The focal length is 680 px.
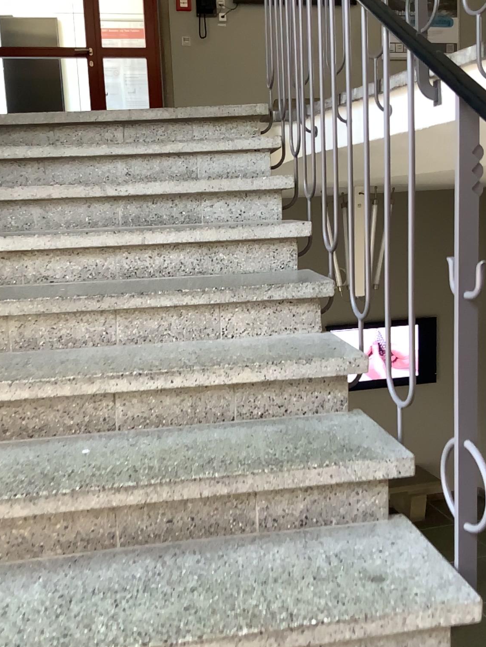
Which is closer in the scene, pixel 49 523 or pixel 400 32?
pixel 49 523

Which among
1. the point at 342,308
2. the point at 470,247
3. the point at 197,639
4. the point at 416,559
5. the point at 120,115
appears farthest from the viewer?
the point at 120,115

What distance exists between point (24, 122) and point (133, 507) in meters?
2.24

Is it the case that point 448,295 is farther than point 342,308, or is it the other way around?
point 342,308

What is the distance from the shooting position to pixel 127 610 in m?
1.25

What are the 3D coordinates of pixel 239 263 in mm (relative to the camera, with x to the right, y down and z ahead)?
(-11, -195, 2223)

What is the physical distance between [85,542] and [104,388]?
39 cm

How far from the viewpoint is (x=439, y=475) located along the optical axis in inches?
54.6

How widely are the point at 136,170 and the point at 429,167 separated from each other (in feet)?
3.79

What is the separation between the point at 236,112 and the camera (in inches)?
117

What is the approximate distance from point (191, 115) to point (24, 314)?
138 centimetres

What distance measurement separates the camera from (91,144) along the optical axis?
114 inches

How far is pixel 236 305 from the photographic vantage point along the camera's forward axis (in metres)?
2.03

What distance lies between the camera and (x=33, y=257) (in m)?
2.24

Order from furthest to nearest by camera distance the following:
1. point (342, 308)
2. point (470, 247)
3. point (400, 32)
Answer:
point (342, 308)
point (400, 32)
point (470, 247)

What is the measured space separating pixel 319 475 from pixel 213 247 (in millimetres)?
1012

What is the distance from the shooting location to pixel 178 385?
171 cm

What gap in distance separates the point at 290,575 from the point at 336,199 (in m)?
1.19

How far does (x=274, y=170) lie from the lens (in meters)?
2.73

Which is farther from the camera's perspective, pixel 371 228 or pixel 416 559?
pixel 371 228

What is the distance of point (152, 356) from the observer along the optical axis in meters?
1.77

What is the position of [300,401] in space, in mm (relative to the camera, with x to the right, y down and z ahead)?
(149, 203, 1782)

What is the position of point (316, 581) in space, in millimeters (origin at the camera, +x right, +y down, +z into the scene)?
(142, 497, 1328)
